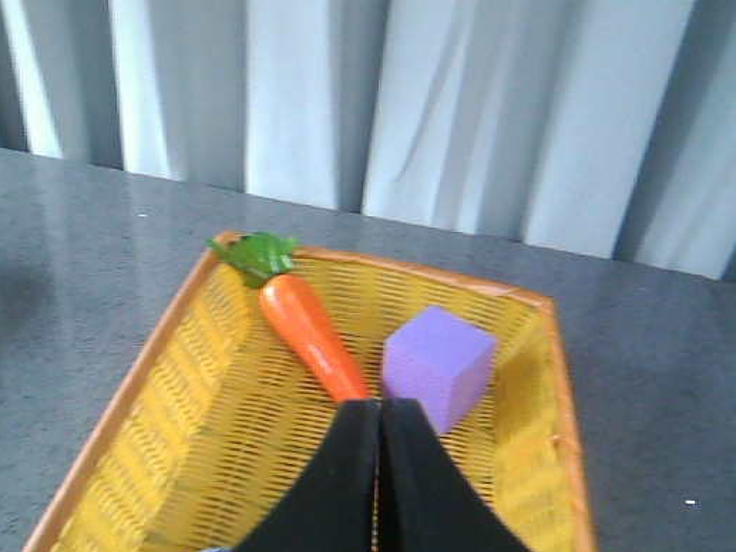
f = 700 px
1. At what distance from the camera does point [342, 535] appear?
About 7.4 cm.
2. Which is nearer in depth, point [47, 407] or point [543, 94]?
It's point [47, 407].
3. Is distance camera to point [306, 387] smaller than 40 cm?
No
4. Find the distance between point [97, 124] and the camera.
Depth: 78.5 cm.
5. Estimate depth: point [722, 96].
It's roughly 65.8 cm from the lens.
